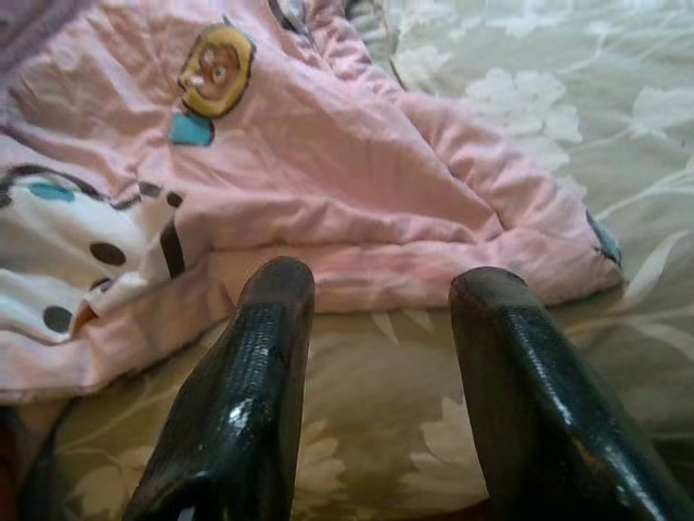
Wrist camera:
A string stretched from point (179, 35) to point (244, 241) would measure 0.207 m.
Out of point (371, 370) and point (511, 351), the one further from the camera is point (371, 370).
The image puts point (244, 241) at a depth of 0.272 m.
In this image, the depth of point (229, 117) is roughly 0.330 m.
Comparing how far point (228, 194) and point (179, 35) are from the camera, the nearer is point (228, 194).
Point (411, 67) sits 0.381 m from the camera.
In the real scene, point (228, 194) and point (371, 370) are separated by 0.142 m, point to point.
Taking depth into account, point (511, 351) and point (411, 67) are 0.366 m apart.
